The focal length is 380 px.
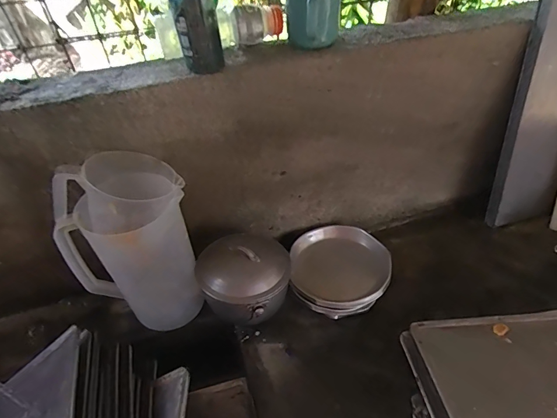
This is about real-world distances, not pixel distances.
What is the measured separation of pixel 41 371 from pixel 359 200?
0.650 metres

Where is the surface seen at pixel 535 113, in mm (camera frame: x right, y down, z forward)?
(470, -171, 711)

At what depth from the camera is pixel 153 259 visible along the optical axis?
597 mm

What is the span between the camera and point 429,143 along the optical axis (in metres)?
0.767

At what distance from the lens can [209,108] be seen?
59.3 centimetres

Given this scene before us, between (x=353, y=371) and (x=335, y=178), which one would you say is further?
(x=335, y=178)

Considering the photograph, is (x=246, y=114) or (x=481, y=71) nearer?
(x=246, y=114)

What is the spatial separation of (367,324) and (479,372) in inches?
7.45

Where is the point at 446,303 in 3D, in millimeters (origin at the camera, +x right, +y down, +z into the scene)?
(316, 179, 688)

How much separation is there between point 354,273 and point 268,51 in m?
0.417

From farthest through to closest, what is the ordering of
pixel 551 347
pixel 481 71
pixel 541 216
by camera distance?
pixel 541 216 > pixel 481 71 > pixel 551 347

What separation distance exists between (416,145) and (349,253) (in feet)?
0.827

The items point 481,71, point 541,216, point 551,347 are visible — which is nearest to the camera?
point 551,347

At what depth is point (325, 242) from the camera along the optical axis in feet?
2.508

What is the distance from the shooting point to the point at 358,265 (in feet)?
2.369

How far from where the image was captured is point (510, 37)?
665 mm

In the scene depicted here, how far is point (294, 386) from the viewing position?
58.6 cm

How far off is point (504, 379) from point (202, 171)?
57.0 centimetres

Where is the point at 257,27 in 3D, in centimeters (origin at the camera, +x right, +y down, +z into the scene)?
(-3.1, -27.0, 60.5)

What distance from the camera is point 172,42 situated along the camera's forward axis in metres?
0.597

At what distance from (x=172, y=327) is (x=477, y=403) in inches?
20.64

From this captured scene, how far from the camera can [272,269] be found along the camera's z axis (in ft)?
2.079

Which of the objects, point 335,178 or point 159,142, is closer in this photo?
point 159,142
